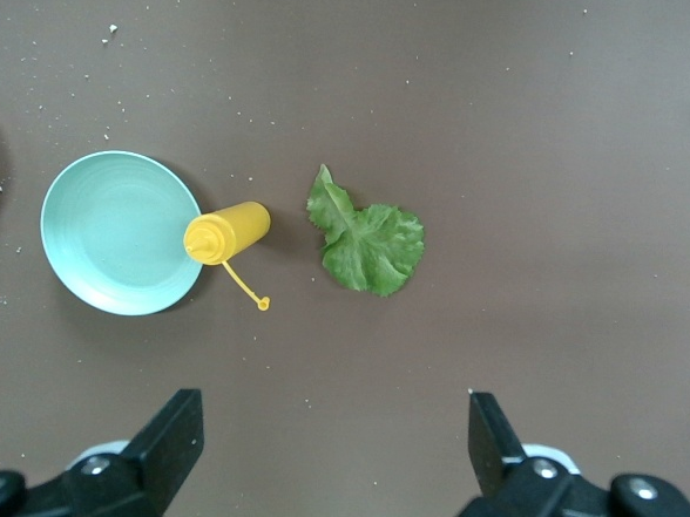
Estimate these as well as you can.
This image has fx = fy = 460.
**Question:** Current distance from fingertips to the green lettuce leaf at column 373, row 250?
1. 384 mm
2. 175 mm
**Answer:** 1

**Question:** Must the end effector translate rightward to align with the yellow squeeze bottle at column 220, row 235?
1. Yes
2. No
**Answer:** 2

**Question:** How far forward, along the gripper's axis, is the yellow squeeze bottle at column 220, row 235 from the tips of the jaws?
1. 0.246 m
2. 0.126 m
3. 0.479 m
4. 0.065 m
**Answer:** 1

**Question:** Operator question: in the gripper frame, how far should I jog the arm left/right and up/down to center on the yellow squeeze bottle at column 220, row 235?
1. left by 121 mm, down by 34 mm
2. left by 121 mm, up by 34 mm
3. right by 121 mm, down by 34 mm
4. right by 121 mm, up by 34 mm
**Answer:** 2

